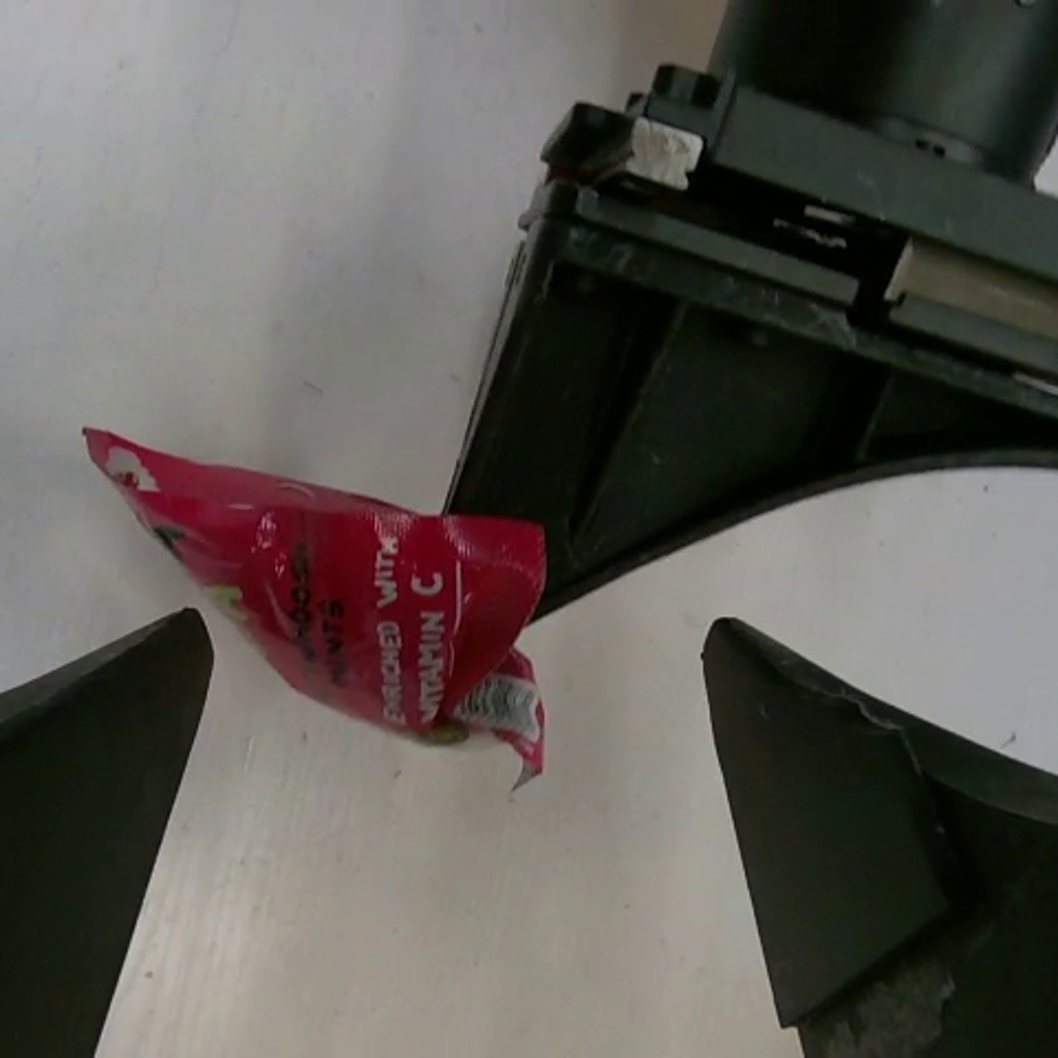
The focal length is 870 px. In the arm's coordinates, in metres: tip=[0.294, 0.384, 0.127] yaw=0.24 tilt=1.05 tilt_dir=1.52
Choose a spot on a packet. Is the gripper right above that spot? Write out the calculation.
Packet: pixel (338, 607)
Where the gripper would land: (295, 629)
Gap right in the image: about -0.021 m, after correcting for the viewing angle (in raw pixels, the point is right of the landing spot)
Gap up in the image: about 0.005 m
Image right, in the arm's axes = (cos(yaw), sin(yaw)) = (cos(0.24), sin(0.24)) = (0.971, 0.238)
Image up, in the arm's axes = (-sin(yaw), cos(yaw)) = (-0.238, 0.971)
Move = gap right * image right + gap up * image up = -0.021 * (0.971, 0.238) + 0.005 * (-0.238, 0.971) = (-0.022, 0.000) m
New position = tip + move = (0.294, 0.384) + (-0.022, 0.000) = (0.272, 0.384) m
Length of the move = sqrt((-0.022)^2 + 0.000^2) = 0.022 m
Lined up (within 0.02 m)? 0.022 >= 0.02, so no
